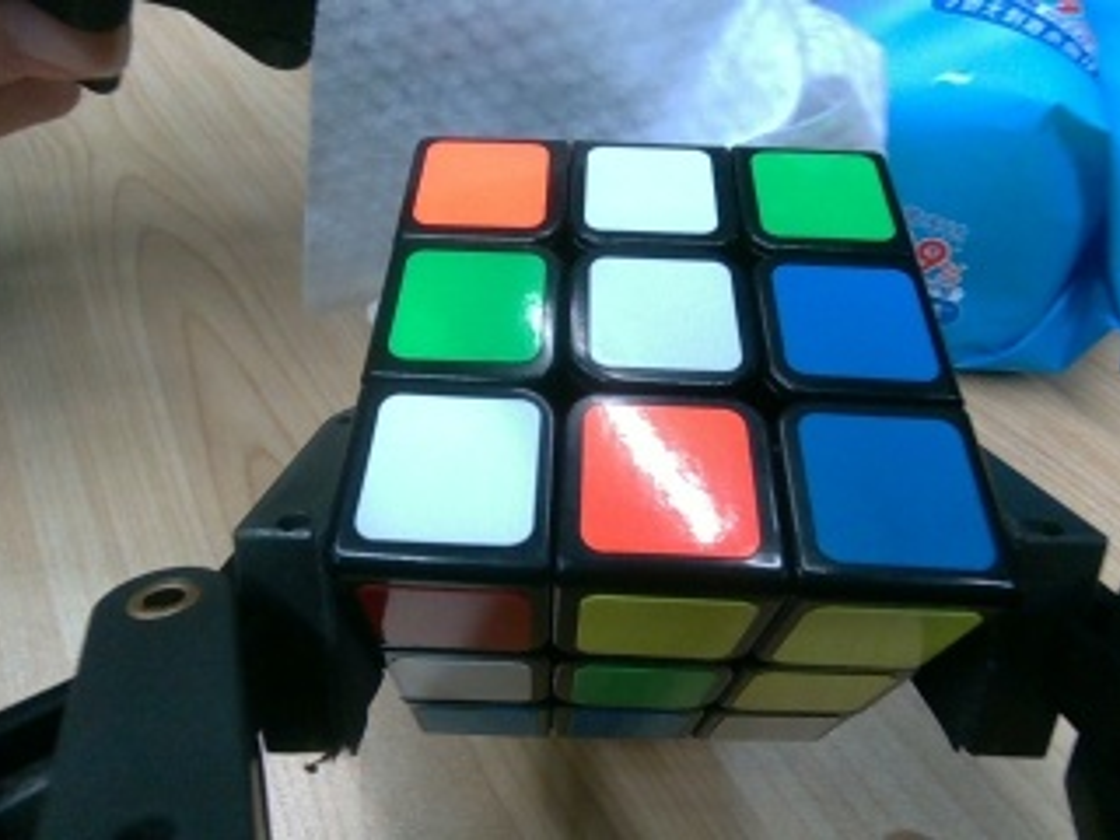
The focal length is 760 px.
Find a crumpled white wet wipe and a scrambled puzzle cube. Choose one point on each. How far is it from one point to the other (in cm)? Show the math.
Crumpled white wet wipe: pixel (544, 85), depth ≈ 10.2 cm
Scrambled puzzle cube: pixel (652, 421), depth ≈ 6.1 cm
Offset across the image ≈ 4.6 cm
Depth offset = 10.2 - 6.1 = 4.1 cm
Distance = sqrt(offset across the image^2 + depth offset^2) = sqrt(4.6^2 + 4.1^2) = 6.2 cm
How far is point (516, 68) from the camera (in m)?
0.099
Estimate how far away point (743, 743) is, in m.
0.134
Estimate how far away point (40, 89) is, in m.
0.141
